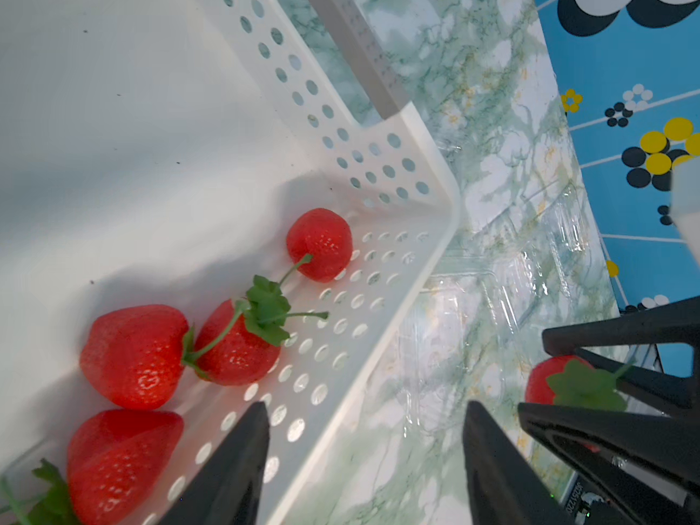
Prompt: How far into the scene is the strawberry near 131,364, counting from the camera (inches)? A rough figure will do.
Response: It's 6 inches away.

